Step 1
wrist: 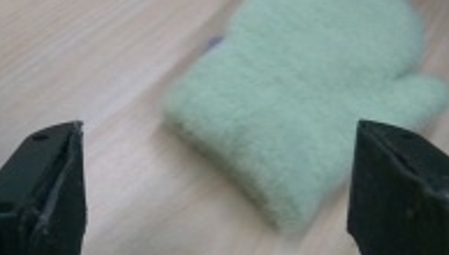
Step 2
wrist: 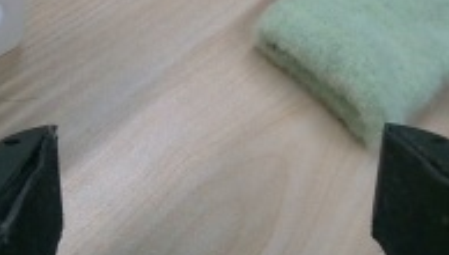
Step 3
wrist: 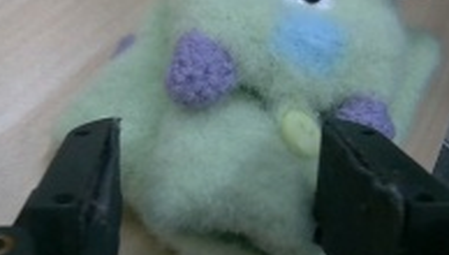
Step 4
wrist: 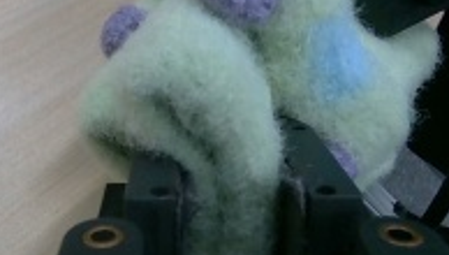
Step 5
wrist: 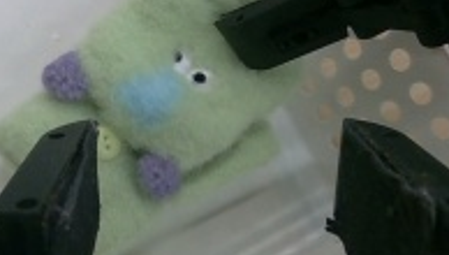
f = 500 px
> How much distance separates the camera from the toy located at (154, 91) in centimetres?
17.1
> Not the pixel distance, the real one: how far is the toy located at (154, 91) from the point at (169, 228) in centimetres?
6.5
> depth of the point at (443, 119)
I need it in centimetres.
19.7
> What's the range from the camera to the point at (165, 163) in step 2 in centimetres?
14.7
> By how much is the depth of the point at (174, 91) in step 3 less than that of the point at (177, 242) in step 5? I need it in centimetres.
9.9
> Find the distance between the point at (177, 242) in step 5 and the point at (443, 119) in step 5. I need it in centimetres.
11.4
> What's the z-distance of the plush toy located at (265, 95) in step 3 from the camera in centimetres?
11.6
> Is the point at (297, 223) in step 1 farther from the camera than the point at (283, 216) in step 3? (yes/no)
yes
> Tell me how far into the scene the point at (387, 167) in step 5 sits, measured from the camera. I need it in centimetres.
8.4
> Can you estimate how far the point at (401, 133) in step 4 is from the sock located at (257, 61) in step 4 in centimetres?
3.9
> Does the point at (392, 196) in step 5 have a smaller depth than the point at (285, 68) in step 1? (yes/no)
yes
